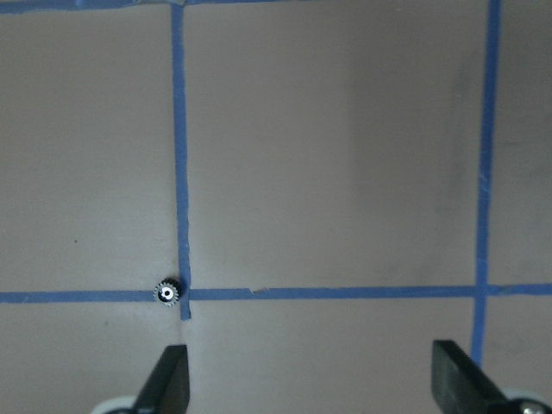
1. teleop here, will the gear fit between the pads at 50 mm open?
Yep.
